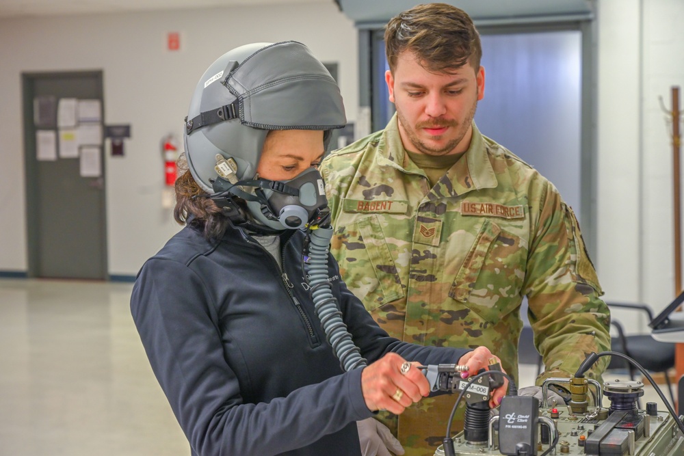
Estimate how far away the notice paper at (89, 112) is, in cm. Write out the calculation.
Endpoints: (77, 110), (101, 110)
Physical size ~ 26.2 cm
Apparent size = 101 - 77 = 24 px
Focal length ~ 800 px
Depth = focal length * physical size / apparent size = 800 * 26.2 / 24 = 873.3 cm
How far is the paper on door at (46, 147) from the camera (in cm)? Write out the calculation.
Endpoints: (46, 130), (46, 161)
Physical size ~ 34.8 cm
Apparent size = 161 - 130 = 31 px
Depth = focal length * physical size / apparent size = 800 * 34.8 / 31 = 898.1 cm
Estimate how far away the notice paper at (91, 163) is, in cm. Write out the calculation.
Endpoints: (90, 146), (90, 177)
Physical size ~ 34.2 cm
Apparent size = 177 - 146 = 31 px
Depth = focal length * physical size / apparent size = 800 * 34.2 / 31 = 882.6 cm
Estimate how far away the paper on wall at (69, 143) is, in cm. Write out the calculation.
Endpoints: (68, 129), (68, 158)
Physical size ~ 31.9 cm
Apparent size = 158 - 129 = 29 px
Depth = focal length * physical size / apparent size = 800 * 31.9 / 29 = 880.0 cm
